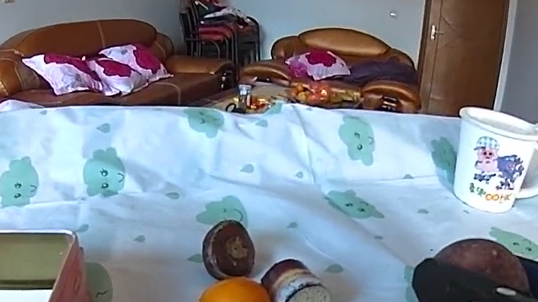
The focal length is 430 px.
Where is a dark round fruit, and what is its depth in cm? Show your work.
Pixel: (228, 245)
Endpoints: (202, 252), (254, 246)
Apparent size = √((254 − 202)² + (252 − 246)²) = 52 px
Real size ≈ 3.6 cm
Depth = focal length × real size ÷ apparent size = 430 × 3.6 ÷ 52 = 29.8 cm
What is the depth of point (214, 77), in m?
3.367
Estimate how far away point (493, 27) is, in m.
3.719
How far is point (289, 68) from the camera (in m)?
3.579
